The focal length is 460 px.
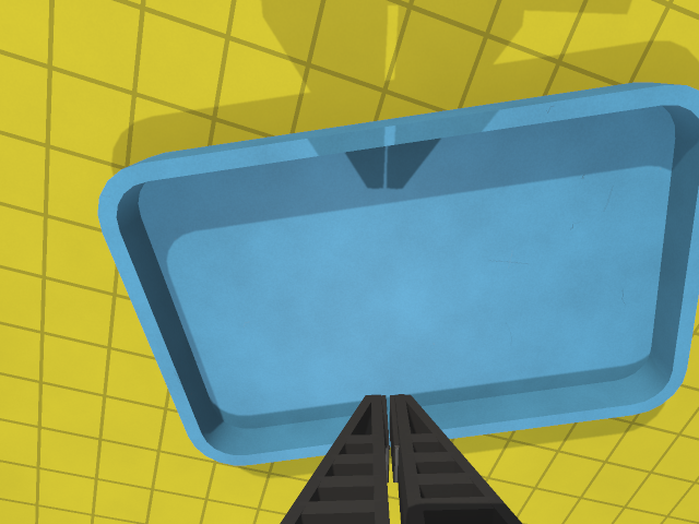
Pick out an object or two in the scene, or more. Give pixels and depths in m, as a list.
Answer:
- tray [424,266]: 0.194 m

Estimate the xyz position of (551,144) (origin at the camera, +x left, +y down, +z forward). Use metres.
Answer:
(-0.078, -0.045, 0.171)

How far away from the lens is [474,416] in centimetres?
21.2

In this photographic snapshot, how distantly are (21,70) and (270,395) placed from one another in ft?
0.54

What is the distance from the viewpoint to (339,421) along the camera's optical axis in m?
0.23

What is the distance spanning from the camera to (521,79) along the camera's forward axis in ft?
0.54

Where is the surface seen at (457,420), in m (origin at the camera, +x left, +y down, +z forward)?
(-0.051, 0.075, 0.212)

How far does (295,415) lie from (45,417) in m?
0.12

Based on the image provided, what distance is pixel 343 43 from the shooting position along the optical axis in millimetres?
164

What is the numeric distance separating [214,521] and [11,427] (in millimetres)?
115

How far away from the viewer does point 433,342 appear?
0.687 feet

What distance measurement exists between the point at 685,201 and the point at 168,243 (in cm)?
20.6

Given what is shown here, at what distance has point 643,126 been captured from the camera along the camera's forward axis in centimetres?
16.6

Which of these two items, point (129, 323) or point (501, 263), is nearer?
point (501, 263)

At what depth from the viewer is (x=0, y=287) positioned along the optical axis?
211mm

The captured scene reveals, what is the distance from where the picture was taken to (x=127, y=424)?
0.24m
